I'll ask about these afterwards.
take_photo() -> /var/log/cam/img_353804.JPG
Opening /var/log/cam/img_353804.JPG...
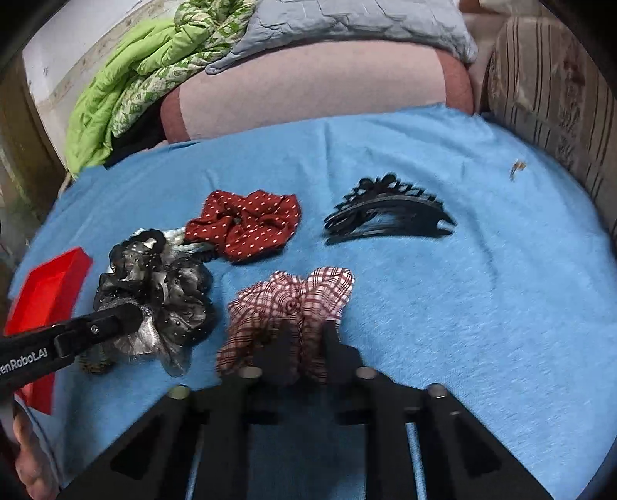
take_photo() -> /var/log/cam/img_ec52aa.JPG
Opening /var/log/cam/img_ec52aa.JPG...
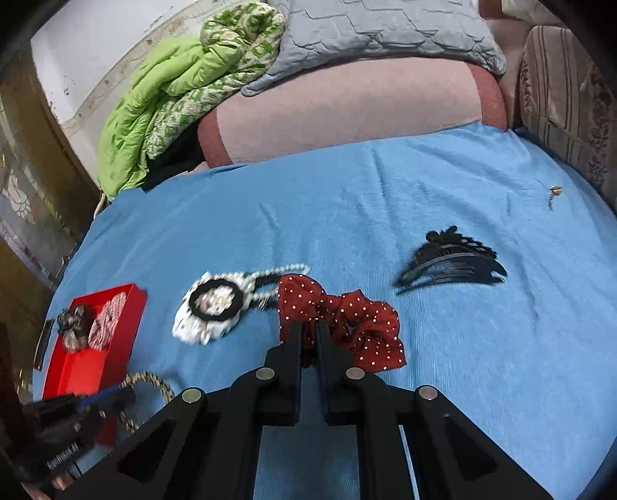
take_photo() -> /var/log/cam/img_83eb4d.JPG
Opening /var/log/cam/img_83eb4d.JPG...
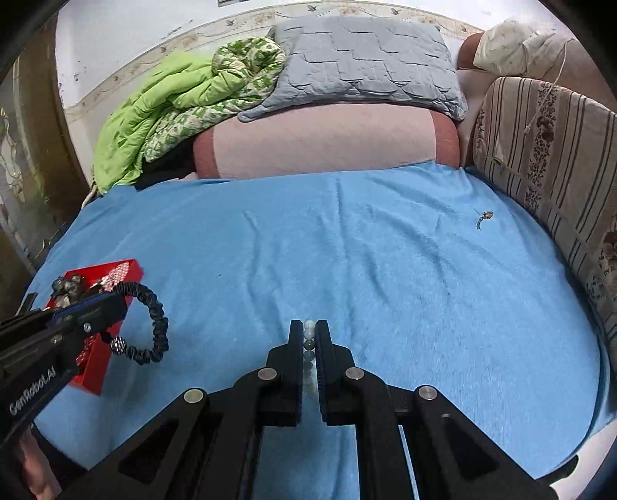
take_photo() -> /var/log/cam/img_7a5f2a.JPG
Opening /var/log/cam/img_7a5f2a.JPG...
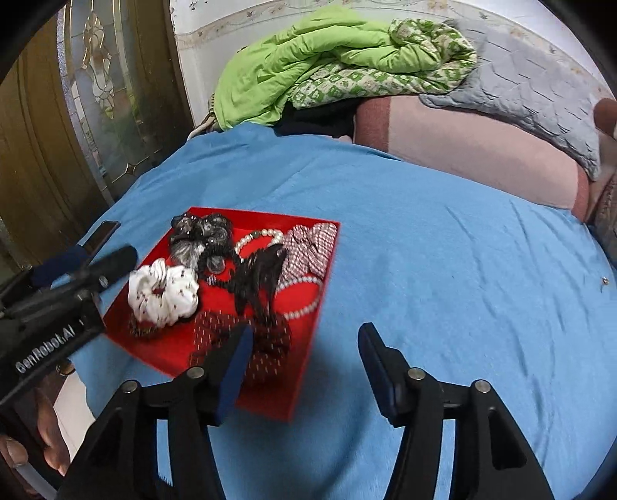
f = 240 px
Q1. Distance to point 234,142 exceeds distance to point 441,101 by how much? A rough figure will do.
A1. 18 cm

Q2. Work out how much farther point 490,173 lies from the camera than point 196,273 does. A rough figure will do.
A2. 17 cm

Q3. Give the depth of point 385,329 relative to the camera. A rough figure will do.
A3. 22 cm

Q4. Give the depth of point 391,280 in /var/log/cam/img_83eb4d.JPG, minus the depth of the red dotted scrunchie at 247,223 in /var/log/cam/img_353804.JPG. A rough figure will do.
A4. 10 cm

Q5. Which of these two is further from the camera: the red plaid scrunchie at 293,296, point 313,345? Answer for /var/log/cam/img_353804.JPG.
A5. The red plaid scrunchie at 293,296

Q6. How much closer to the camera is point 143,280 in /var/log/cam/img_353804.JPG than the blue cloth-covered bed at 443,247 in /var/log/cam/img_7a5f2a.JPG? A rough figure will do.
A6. 17 cm

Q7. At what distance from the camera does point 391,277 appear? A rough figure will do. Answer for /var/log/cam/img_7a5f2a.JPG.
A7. 27 cm

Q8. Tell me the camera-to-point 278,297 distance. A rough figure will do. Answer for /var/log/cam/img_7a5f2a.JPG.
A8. 26 cm

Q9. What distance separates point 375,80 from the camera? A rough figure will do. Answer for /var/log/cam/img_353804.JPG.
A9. 37 cm

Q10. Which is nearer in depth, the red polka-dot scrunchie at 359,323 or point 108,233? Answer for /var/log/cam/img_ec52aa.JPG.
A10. The red polka-dot scrunchie at 359,323

